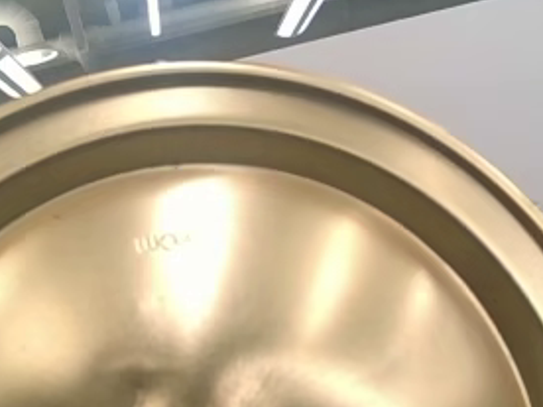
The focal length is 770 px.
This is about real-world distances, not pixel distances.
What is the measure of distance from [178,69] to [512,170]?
421 millimetres

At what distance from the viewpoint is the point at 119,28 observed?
15.725 ft

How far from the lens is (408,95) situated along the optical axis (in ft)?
1.731

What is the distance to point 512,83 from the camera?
0.538 m

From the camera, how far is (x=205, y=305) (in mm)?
149

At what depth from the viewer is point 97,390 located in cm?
14.3

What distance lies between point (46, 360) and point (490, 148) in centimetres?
44.1

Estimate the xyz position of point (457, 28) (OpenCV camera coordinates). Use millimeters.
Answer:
(128, -120, 534)

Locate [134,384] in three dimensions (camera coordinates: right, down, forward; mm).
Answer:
(-26, 34, 143)

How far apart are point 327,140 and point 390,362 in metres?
0.046

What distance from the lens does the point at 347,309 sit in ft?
0.497

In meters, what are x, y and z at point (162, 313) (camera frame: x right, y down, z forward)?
(-0.021, 0.022, 0.148)

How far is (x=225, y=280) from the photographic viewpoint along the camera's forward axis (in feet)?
0.495

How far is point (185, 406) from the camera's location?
5.59 inches

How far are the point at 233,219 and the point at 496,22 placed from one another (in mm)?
435

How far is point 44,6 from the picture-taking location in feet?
14.468
